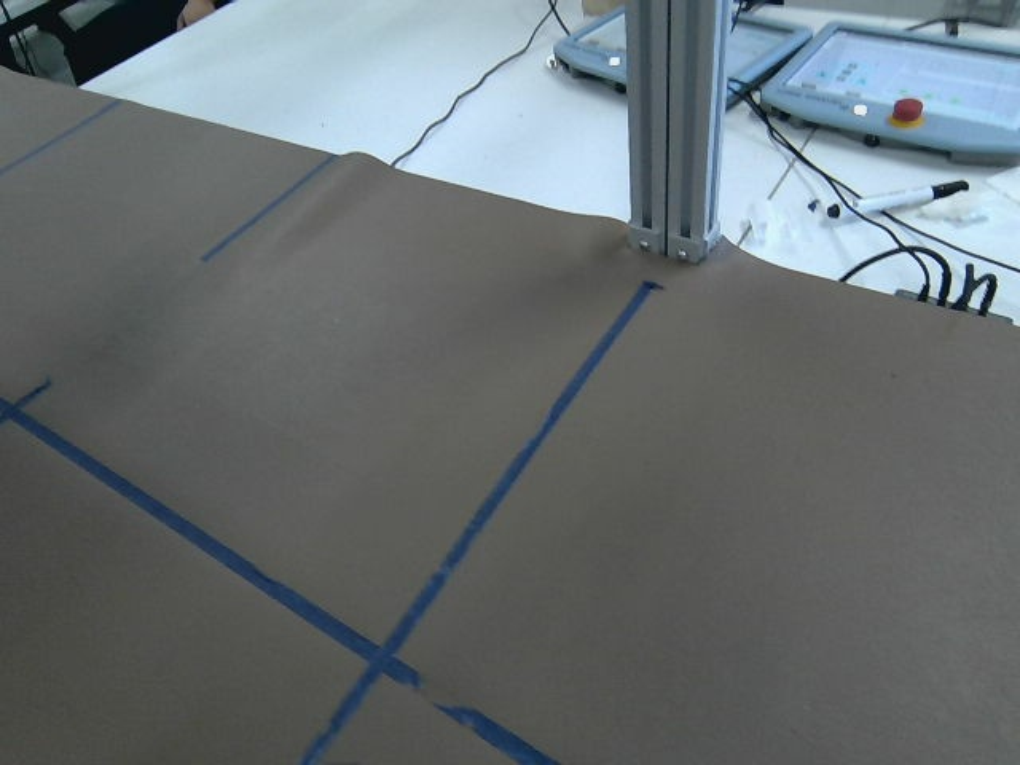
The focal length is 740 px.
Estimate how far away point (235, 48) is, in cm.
131.6
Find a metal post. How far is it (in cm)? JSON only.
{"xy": [674, 35], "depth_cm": 46.0}
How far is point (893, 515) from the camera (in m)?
0.420
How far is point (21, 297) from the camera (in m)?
0.704
